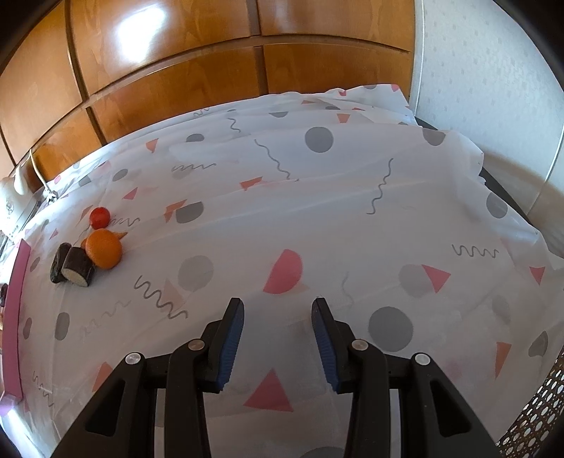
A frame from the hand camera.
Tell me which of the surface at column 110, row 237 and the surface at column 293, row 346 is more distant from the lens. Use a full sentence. Between the surface at column 110, row 237 and the surface at column 293, row 346, the greater distance from the camera belongs to the surface at column 110, row 237.
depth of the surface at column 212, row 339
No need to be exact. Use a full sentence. The camera sees the surface at column 212, row 339 at a depth of 8 cm.
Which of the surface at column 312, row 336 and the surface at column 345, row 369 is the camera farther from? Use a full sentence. In terms of distance to the camera, between the surface at column 312, row 336 and the surface at column 345, row 369 the larger belongs to the surface at column 312, row 336.
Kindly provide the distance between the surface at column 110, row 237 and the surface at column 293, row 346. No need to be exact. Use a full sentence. Measured in 3D, the distance from the surface at column 110, row 237 to the surface at column 293, row 346 is 18 cm.
